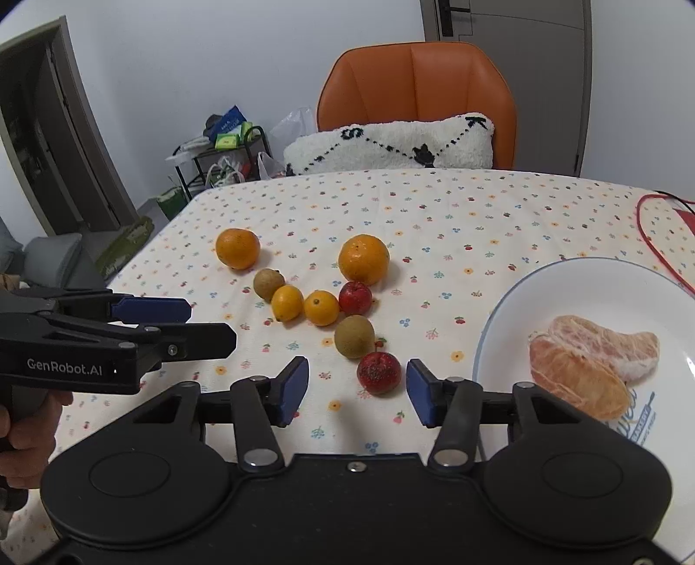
Is the point at <191, 229> nearer to the camera than the point at <590, 99>, or the other way round?
The point at <191, 229>.

i need the depth for the point at <524, 244>
Say it as you would aloud.
Two hundred sixty-seven millimetres.

How far from the camera would you say the point at <555, 311> is? Say it as you would aloud.
One hundred eighty-five millimetres.

